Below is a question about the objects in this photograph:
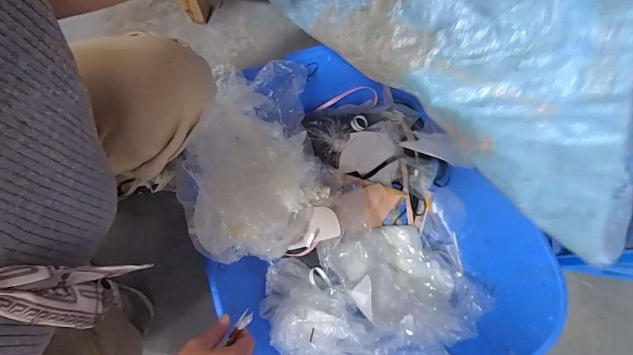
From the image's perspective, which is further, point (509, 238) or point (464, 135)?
point (509, 238)

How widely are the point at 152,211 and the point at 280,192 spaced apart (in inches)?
11.49

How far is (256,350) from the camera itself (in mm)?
576

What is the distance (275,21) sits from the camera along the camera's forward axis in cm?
84.7

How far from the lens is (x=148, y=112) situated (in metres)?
0.421

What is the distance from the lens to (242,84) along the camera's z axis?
62.7 cm

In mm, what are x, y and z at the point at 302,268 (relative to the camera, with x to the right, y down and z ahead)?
(-25, 166, 649)

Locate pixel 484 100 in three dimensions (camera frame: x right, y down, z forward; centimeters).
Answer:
(19.5, -8.9, 41.6)

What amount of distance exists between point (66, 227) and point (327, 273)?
455mm

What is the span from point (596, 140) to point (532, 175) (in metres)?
0.076

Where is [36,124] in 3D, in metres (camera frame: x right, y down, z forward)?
(-0.172, -0.032, 0.220)

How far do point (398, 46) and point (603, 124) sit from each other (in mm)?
233

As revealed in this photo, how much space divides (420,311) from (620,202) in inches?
12.35

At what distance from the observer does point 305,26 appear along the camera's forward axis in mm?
509

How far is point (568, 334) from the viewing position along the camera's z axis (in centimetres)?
68.9

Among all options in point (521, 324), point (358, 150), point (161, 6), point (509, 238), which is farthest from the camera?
point (161, 6)

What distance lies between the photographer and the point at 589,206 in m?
0.426

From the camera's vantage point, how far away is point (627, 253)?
47.1 cm

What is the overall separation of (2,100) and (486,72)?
428mm

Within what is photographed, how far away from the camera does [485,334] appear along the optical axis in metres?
0.577

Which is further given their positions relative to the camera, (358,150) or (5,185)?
(358,150)

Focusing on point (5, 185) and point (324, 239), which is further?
point (324, 239)

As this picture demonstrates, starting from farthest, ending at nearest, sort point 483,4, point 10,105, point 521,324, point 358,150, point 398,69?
point 358,150
point 521,324
point 398,69
point 483,4
point 10,105
